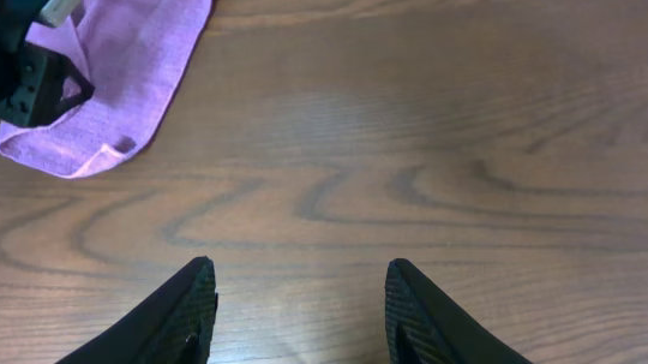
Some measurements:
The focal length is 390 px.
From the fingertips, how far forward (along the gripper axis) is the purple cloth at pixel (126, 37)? 399 mm
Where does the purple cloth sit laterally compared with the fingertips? left: 206 mm
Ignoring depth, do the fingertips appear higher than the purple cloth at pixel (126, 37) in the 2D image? no
